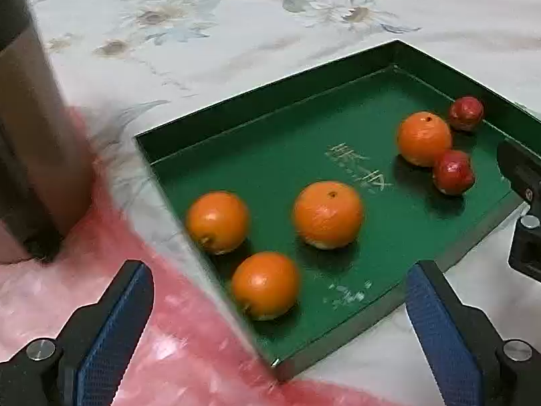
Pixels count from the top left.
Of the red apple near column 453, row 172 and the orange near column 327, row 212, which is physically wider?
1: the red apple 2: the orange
2
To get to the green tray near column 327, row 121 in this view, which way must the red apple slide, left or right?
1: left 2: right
1
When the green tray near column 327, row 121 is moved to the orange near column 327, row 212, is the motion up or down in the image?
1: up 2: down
2
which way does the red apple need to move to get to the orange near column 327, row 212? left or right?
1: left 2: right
1
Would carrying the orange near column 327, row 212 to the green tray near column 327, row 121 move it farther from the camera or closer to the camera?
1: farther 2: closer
1
